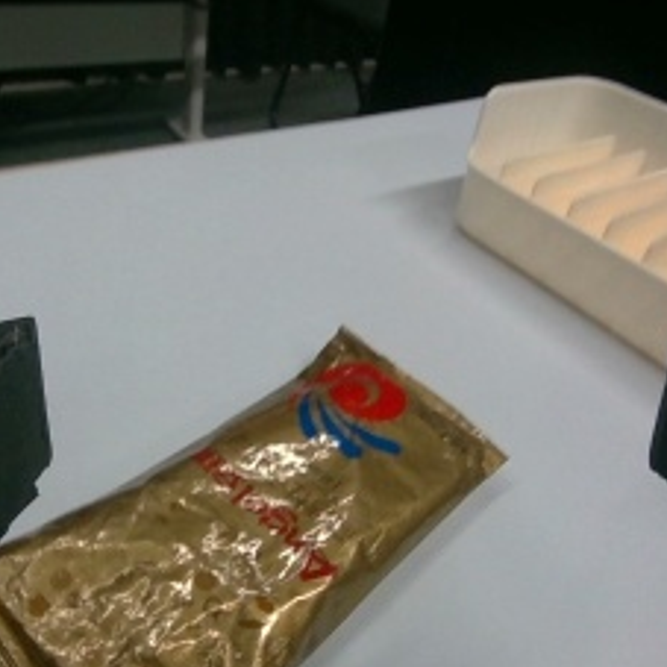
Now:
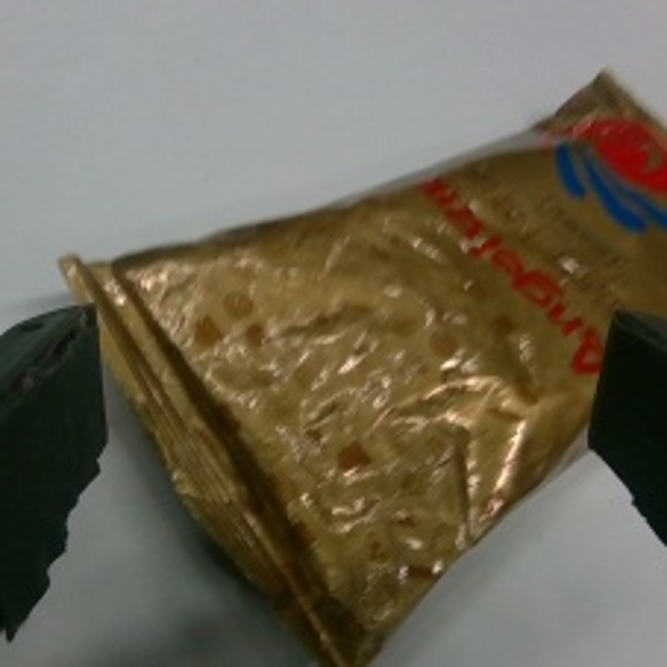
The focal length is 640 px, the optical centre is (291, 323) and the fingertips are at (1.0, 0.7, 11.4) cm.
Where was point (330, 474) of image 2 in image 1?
out of view
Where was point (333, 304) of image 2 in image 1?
[128, 564]
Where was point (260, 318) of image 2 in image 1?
[76, 586]
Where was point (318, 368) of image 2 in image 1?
[118, 616]
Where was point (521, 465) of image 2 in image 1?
[265, 660]
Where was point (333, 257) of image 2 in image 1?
[128, 528]
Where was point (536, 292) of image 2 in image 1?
[276, 523]
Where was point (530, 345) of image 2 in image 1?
[269, 567]
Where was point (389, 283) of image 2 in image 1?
[168, 540]
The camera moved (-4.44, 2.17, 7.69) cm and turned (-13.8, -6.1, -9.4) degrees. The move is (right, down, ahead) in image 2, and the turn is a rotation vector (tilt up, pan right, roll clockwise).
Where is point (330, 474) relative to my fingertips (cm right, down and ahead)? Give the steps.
Match in image 1: out of view, so can't triangulate
Depth by eye ≈ 11.6 cm
Right of the camera = (x − centre x) × depth ÷ focal length = (330 − 291) × 11.6 ÷ 640 = 0.7 cm
Down from the camera = (y − centre y) × depth ÷ focal length = (474 − 323) × 11.6 ÷ 640 = 2.7 cm
From the fingertips = (right, down, depth) − fingertips = (0.7, 2.7, 11.6) − (1.0, 0.7, 11.4) = (-0.3, 2.0, 0.2) cm
If I closed now, would that point be between the fingertips? no
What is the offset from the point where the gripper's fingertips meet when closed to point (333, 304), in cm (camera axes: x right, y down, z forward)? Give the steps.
Match in image 1: (128, 564)
Lens distortion: small
Corrected for the turn = (128, 564) rotated by (13.8, 6.1, 9.4) degrees = (183, 375)
Shift in x = 183 − 333 = -150 px
Pixels from centre = 183 − 291 = -108 px
Depth = (focal length × move right − pixels from centre × move ahead) ÷ shift = (640 × (-4.44) − (-108) × 7.69) ÷ (-150) = (-2841.6 − (-830.52)) ÷ (-150) = -2011.08 ÷ (-150) = 13.4 cm
Right of the camera = (x − centre x) × depth ÷ focal length = (333 − 291) × 13.4 ÷ 640 = 0.9 cm
Down from the camera = (y − centre y) × depth ÷ focal length = (304 − 323) × 13.4 ÷ 640 = -0.4 cm
From the fingertips = (right, down, depth) − fingertips = (0.9, -0.4, 13.4) − (1.0, 0.7, 11.4) = (-0.1, -1.1, 2.0) cm
If I closed now, would that point be between the fingertips? no
